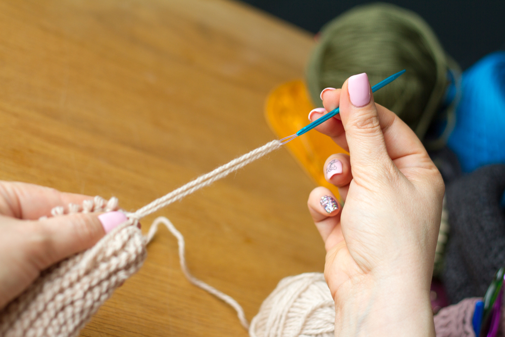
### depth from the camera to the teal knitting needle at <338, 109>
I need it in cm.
21.7

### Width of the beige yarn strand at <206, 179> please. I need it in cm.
0.6

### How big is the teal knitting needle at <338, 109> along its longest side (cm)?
7.6

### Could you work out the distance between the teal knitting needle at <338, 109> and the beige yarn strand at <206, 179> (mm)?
77

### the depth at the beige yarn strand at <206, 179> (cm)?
22.0

